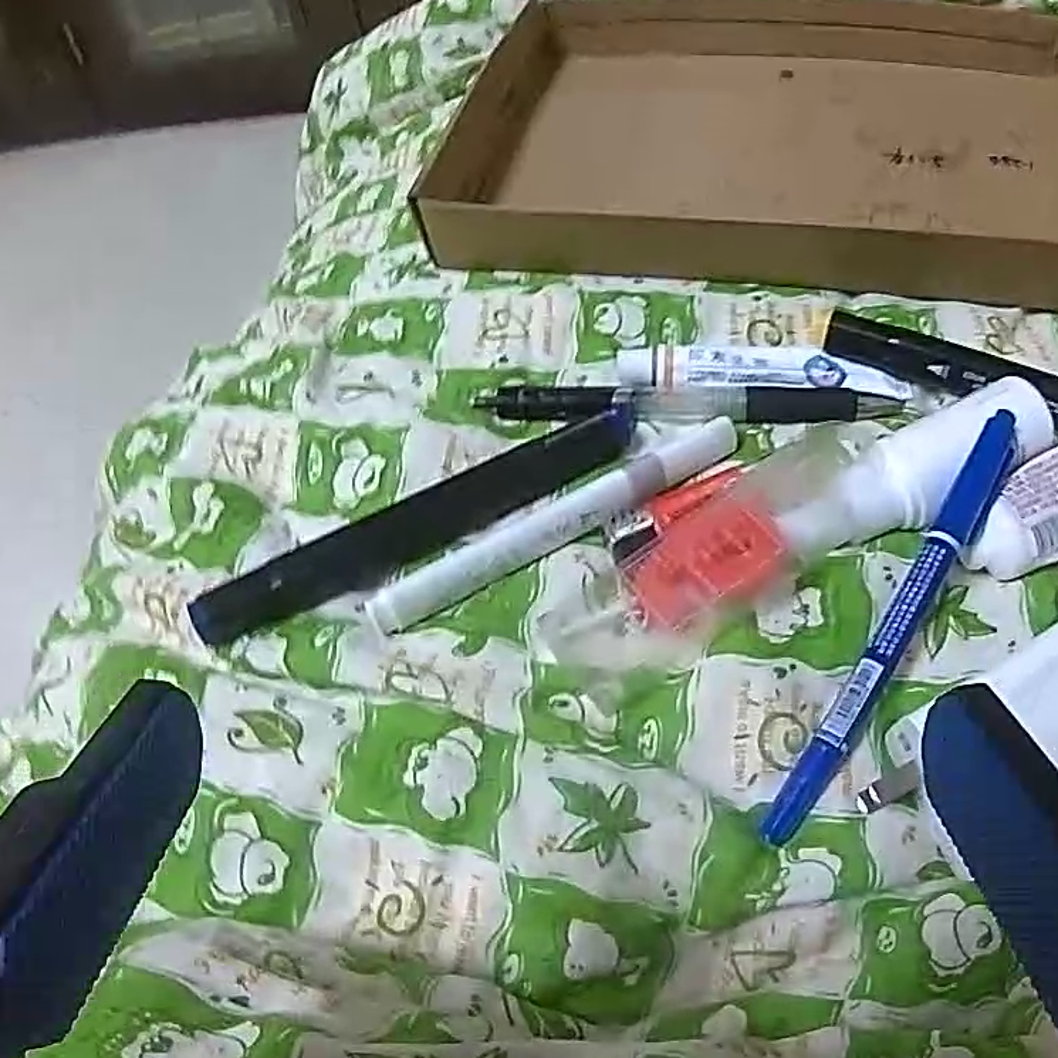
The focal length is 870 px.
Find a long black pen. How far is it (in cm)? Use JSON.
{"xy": [408, 529], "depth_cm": 25.4}
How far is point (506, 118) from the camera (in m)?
0.424
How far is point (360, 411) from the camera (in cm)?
29.4
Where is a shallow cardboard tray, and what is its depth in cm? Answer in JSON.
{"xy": [862, 252], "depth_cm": 29.9}
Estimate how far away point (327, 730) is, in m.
0.216
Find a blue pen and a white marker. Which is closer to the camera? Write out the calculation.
Blue pen: at (891, 635), depth ≈ 21.1 cm
White marker: at (550, 529), depth ≈ 25.6 cm
Comparison: 21.1 < 25.6
Answer: blue pen
